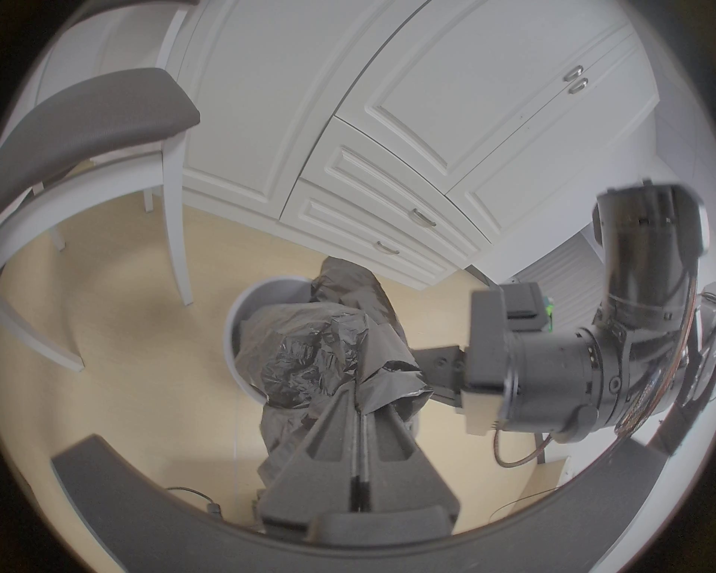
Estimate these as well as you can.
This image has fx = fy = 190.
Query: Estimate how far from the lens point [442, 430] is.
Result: It's about 63.5 centimeters away.
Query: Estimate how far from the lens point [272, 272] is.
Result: It's about 58.8 centimeters away.
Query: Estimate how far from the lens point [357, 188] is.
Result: It's about 51.5 centimeters away.
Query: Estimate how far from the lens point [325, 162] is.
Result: It's about 44.3 centimeters away.
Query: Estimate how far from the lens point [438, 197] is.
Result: It's about 54.3 centimeters away.
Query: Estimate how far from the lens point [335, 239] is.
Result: It's about 68.9 centimeters away.
